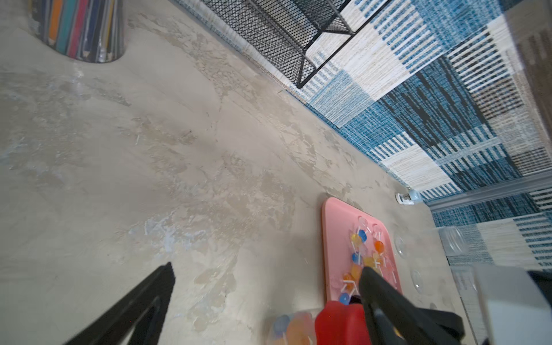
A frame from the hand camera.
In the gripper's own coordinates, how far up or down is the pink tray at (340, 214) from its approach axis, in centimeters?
16.4 down
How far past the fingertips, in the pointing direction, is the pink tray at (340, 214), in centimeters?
23.9
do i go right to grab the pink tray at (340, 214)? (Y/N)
Y
